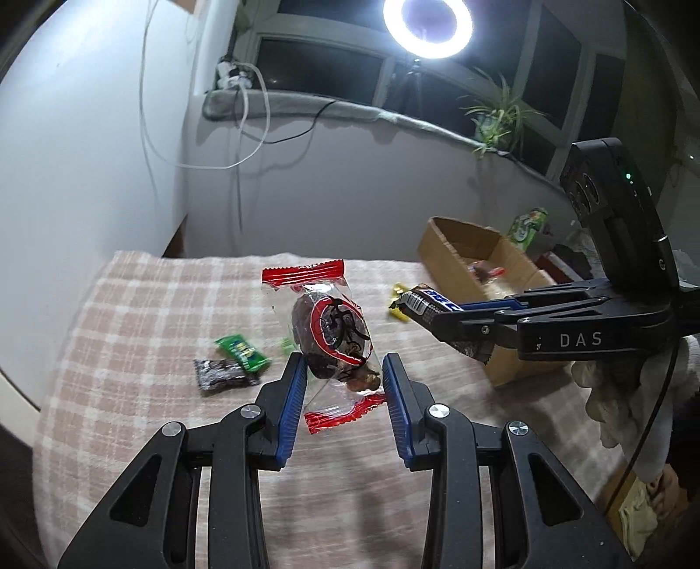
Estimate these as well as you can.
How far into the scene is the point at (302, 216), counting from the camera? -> about 27.5 in
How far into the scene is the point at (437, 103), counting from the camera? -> about 24.0 in
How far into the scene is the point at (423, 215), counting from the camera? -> about 30.4 in
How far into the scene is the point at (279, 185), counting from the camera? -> about 24.8 in
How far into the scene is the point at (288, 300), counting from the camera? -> about 4.8 in
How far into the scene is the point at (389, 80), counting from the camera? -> about 22.1 in
